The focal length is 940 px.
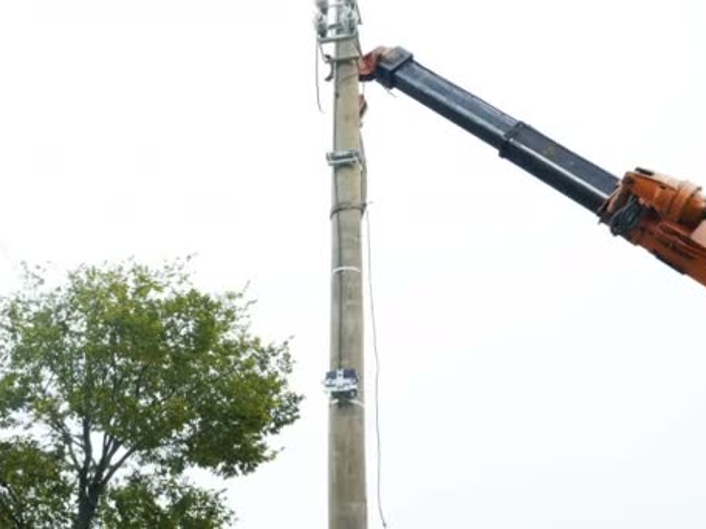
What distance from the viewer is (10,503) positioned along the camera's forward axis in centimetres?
1938

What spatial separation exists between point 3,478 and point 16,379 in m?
2.20

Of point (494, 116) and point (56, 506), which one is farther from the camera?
point (56, 506)

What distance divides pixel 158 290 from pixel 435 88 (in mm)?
12664

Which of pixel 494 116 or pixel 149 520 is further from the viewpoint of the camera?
pixel 149 520

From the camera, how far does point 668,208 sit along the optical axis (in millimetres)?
9282

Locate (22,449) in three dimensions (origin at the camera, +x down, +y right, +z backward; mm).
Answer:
(3856, -6890, -19612)

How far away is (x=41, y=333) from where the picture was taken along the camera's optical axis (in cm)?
2058

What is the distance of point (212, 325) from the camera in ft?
71.5

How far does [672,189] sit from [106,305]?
14650 mm

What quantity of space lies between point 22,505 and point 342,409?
1491 centimetres

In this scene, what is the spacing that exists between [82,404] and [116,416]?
75 centimetres

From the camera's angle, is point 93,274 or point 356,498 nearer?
point 356,498

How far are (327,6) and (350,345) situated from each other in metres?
3.36

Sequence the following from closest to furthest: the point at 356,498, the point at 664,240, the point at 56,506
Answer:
the point at 356,498
the point at 664,240
the point at 56,506

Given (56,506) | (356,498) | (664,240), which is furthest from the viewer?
(56,506)

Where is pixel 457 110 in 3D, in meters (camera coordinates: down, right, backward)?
(-1.78, 1.21, -10.84)

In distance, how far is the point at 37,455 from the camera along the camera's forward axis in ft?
63.6

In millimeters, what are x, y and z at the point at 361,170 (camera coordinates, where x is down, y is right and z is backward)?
(-782, 71, -7843)

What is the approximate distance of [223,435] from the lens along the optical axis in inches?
821

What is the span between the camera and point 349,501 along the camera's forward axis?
20.5 ft

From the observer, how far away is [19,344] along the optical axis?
20928mm

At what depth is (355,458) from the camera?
642 cm
